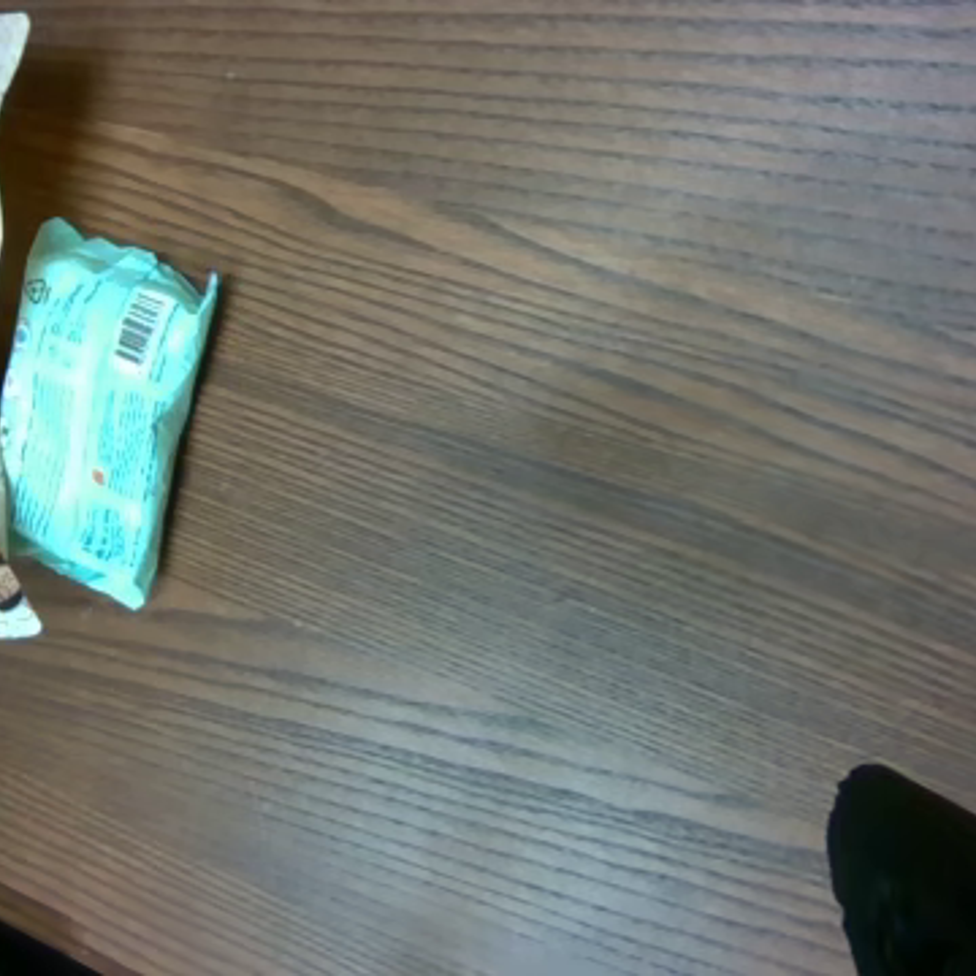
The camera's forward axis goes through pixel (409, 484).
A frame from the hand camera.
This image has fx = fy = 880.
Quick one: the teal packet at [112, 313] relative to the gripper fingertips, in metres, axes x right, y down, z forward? (-0.104, -0.095, 0.213)
